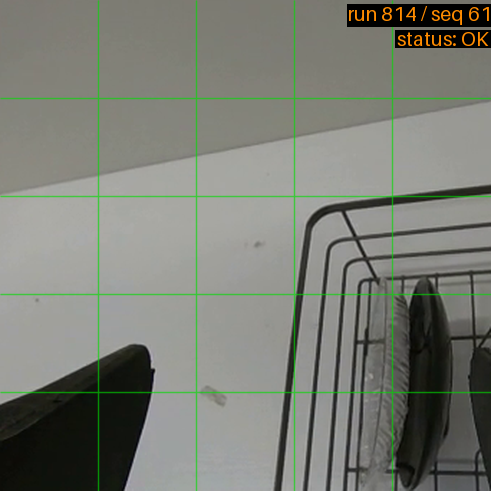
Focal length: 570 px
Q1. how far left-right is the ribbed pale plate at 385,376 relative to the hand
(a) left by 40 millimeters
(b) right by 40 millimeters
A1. b

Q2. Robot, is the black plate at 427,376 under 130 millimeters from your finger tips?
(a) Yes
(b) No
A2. b

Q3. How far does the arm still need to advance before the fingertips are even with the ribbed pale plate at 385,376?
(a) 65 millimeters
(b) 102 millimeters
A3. b

